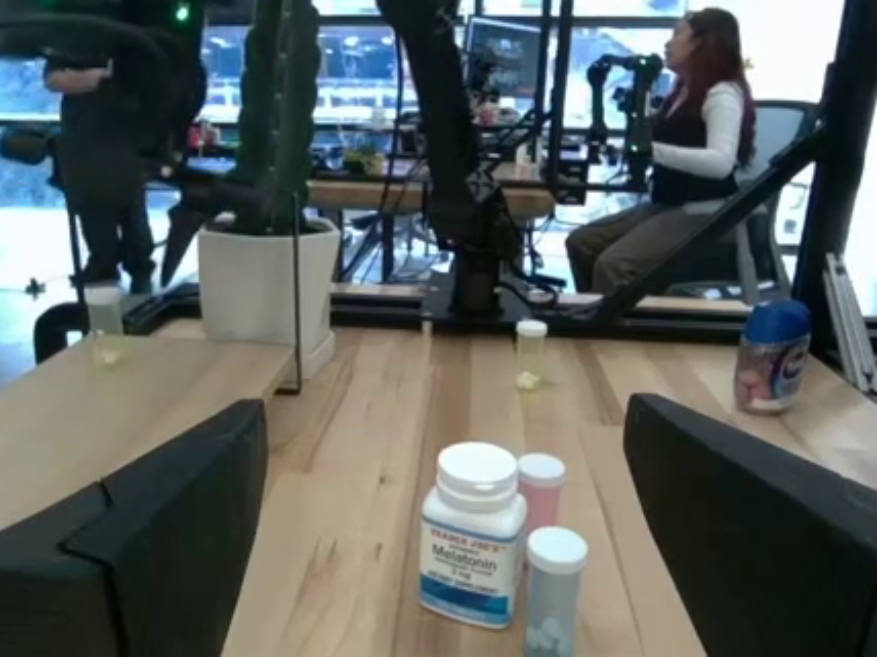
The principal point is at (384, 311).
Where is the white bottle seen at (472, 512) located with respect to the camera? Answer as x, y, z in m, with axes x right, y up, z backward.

(0.041, -0.095, -0.315)

